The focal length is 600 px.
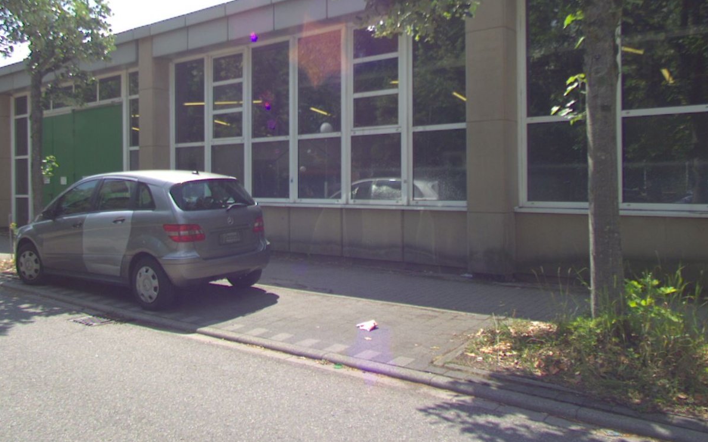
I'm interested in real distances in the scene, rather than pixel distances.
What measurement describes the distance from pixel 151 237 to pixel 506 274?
470 centimetres

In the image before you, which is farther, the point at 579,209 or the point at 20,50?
the point at 20,50

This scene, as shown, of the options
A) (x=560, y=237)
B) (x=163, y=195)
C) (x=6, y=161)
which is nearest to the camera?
(x=163, y=195)

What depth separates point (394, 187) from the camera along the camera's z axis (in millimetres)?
10988

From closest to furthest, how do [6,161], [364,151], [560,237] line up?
[560,237], [364,151], [6,161]

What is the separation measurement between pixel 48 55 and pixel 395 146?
6.03m

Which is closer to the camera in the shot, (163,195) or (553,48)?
(163,195)

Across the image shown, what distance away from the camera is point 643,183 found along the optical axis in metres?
7.99

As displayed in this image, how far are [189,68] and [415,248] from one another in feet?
24.1

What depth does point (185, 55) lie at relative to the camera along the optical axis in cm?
1234

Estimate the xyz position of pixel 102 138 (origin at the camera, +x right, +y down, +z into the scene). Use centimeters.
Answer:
(-633, -201, 1426)

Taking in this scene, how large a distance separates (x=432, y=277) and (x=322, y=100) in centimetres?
2287

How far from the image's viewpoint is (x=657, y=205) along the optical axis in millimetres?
7891

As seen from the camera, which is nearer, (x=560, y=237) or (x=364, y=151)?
(x=560, y=237)

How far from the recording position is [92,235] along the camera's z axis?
7184 mm

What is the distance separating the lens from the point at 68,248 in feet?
24.7

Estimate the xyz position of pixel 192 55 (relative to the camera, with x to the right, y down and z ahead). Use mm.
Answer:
(-3437, -3417, 12163)

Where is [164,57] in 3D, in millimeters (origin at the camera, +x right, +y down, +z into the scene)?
(-4037, -3392, 12112)

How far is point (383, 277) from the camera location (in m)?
9.32

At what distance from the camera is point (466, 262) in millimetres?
9078

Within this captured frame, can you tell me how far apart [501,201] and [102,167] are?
33.8 feet

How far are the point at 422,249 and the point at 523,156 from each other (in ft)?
6.56

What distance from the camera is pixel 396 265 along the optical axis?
31.9 feet
